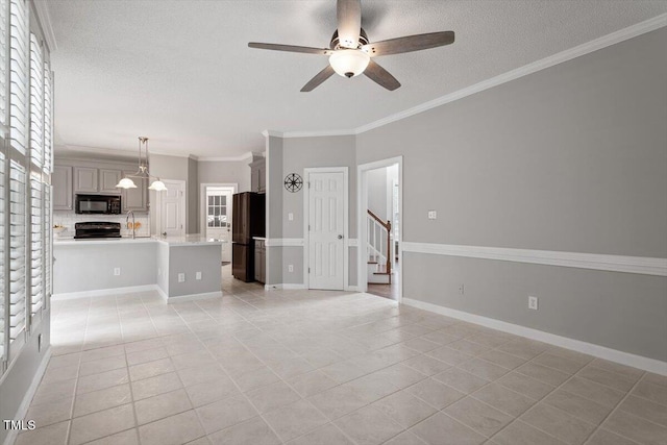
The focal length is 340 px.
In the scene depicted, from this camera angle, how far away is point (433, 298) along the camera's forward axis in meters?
4.45

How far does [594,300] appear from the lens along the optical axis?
301 cm

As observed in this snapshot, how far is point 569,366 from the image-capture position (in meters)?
2.78

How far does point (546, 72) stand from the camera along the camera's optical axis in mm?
3314

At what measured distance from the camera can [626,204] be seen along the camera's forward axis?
2.82 metres

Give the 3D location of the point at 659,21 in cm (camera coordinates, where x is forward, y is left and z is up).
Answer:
(263, -251, 155)

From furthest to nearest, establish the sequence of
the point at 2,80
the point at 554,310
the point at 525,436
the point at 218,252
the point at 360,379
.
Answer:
the point at 218,252 → the point at 554,310 → the point at 360,379 → the point at 525,436 → the point at 2,80

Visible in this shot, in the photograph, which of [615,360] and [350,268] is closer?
[615,360]

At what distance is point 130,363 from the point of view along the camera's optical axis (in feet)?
9.34

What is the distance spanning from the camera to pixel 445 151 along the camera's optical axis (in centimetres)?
429

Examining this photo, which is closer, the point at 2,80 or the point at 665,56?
the point at 2,80

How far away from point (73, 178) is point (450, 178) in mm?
7557

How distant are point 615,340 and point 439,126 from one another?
9.40ft

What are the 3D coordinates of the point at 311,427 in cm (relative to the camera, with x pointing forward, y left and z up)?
(196, 13, -118)

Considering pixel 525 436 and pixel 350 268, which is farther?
pixel 350 268

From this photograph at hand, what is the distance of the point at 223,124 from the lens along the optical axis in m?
5.46

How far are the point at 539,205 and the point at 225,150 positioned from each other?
6116mm

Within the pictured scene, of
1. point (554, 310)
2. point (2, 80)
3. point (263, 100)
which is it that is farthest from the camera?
point (263, 100)

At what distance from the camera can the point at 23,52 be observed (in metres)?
1.87

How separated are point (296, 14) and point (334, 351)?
2804mm

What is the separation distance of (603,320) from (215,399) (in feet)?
10.5

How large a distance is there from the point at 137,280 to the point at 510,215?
5.65 meters

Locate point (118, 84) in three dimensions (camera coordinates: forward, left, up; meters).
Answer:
(3.88, 2.45, 1.57)
